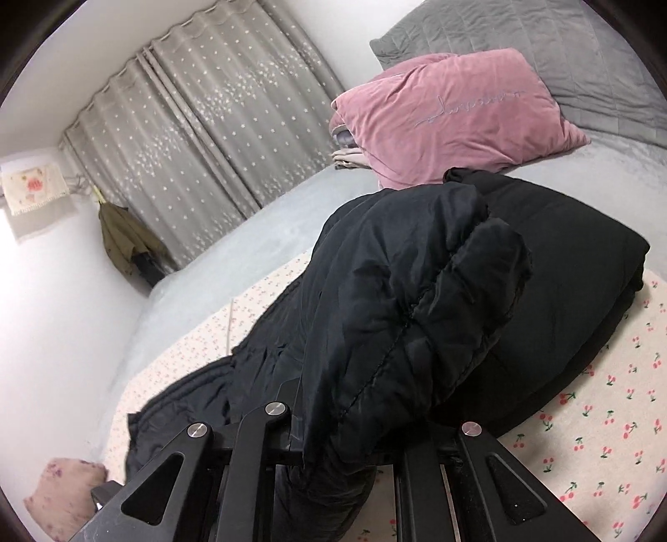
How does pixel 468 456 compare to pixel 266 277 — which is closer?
pixel 468 456

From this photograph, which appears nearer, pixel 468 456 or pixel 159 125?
pixel 468 456

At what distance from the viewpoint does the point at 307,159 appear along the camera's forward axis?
6.907 feet

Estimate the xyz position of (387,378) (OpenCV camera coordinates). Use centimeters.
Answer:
(1.3, 2.2, 6.4)

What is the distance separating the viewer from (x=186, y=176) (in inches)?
74.22

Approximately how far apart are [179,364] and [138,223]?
6.952 feet

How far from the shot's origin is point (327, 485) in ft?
0.233

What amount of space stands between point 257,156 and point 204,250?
1020mm

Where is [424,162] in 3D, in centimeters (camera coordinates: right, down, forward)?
(19.9, -28.9, 49.8)

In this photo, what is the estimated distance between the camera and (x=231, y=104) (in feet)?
5.538

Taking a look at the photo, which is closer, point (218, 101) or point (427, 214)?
point (427, 214)

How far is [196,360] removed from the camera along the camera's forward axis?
51.3 centimetres

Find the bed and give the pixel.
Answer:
[605, 438]

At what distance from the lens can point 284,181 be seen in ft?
7.071

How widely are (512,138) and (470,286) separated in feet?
2.056

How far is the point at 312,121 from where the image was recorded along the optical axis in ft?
6.381

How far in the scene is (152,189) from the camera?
182.7 cm

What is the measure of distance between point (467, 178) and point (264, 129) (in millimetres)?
2129
